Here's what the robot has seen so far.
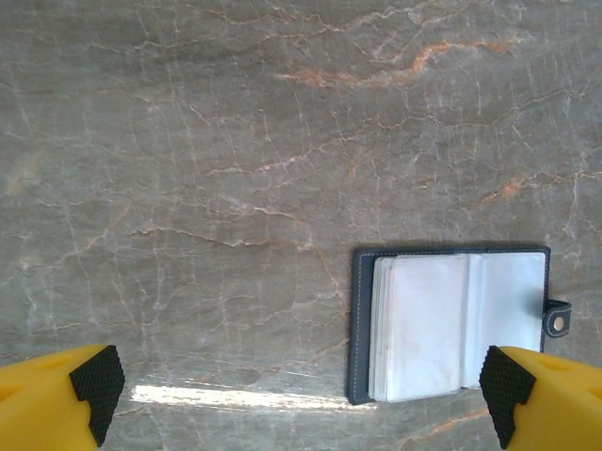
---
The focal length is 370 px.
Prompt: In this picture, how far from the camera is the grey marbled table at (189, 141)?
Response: 0.207 metres.

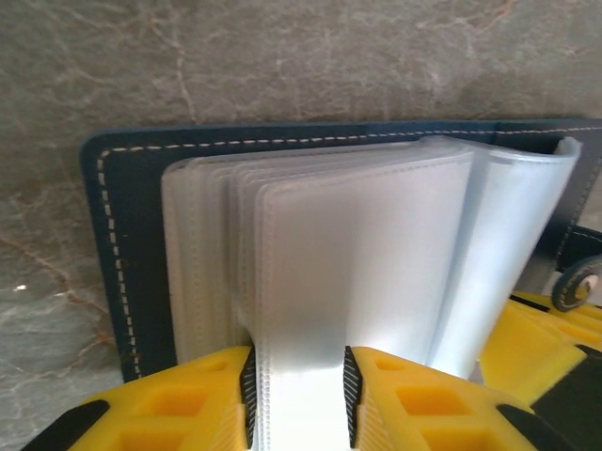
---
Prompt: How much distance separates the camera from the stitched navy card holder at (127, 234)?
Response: 0.074 metres.

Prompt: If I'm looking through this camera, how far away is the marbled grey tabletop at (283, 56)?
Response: 0.075 metres.

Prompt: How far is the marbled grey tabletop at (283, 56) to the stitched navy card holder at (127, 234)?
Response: 0.048 metres.

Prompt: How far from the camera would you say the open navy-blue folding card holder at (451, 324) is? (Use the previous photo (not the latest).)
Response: 0.249 metres.

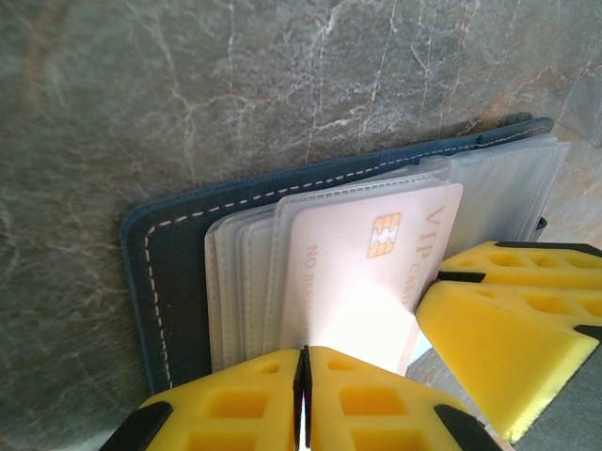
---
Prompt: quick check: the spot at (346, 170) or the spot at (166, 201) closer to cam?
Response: The spot at (166, 201).

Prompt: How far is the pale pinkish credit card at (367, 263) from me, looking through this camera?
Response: 0.093 metres.

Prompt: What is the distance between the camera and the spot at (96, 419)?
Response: 0.075 metres.

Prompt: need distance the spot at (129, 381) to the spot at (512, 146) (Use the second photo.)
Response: 0.126 metres.

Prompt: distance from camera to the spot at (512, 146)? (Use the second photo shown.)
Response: 0.111 metres.

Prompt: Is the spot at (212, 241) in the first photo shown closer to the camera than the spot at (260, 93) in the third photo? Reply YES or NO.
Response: NO.

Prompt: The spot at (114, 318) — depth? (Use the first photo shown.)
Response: 0.205 metres.

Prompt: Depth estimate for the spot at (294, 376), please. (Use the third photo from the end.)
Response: 0.236 metres.

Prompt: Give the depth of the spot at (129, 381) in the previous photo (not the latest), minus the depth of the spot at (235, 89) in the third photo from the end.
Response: -0.120 metres.

